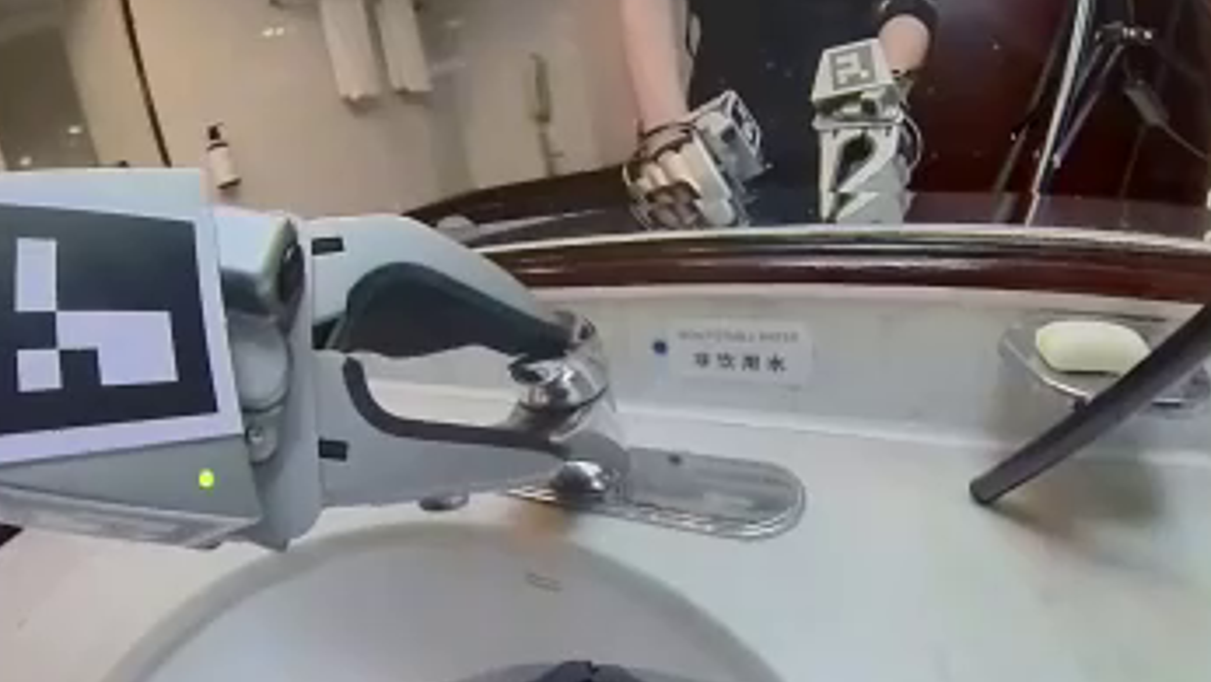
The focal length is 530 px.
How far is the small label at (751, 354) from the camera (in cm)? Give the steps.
Physical size ≈ 10.7 cm
Endpoints: (655, 349), (809, 357)
Apparent size = sqrt((809 - 655)^2 + (357 - 349)^2) = 154 px
Depth = focal length * physical size / apparent size = 530 * 10.7 / 154 = 36.8 cm
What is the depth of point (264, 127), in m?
1.25
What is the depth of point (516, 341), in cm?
21.7
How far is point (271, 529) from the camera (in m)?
0.13
